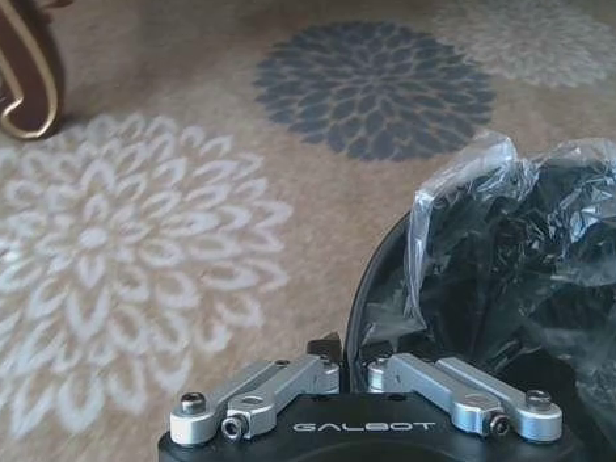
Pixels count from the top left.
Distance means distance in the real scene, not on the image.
pixel (84, 7)–pixel (24, 302) distance: 62.6 centimeters
pixel (385, 74) farther than pixel (49, 43) by: 19.5 centimeters
farther from lens, pixel (84, 7) or pixel (211, 295): Pixel (84, 7)
pixel (500, 78) vs pixel (24, 302) closest: Pixel (24, 302)
3D dist pixel (500, 78) to pixel (211, 295): 59.3 centimeters
